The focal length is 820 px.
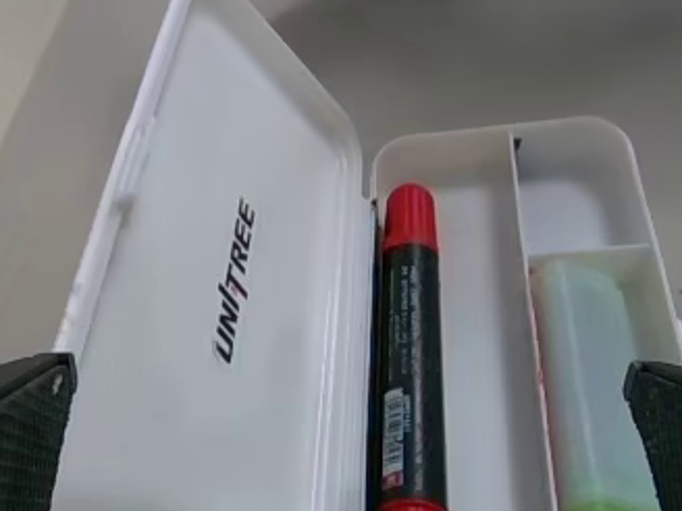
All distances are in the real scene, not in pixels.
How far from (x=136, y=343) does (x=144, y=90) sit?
0.063m

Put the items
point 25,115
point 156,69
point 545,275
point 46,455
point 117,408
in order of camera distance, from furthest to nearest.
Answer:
1. point 25,115
2. point 545,275
3. point 156,69
4. point 117,408
5. point 46,455

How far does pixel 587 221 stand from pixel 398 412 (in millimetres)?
98

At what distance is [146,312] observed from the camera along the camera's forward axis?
16.7 cm

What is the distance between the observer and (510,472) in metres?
0.216

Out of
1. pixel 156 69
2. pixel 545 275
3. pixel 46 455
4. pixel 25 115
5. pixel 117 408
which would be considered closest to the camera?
pixel 46 455

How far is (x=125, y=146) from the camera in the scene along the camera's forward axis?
177 millimetres

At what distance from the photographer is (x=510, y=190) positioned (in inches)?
11.04

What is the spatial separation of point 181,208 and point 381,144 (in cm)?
14.1

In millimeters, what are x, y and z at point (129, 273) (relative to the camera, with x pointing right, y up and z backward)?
(-43, -4, -166)

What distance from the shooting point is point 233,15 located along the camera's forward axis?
9.90 inches

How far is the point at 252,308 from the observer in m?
0.206

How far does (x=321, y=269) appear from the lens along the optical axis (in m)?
0.247

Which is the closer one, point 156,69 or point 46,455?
point 46,455

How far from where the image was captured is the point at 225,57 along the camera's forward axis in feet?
0.792

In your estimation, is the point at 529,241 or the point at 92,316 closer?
the point at 92,316

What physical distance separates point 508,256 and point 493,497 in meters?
0.082

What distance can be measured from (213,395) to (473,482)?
0.079 metres

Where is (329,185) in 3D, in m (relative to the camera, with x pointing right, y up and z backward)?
(-0.004, 0.023, -0.274)

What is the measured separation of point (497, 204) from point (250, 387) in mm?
124

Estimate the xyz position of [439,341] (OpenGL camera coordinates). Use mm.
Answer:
(28, -25, -236)

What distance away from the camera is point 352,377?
0.741ft

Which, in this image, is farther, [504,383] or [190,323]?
[504,383]
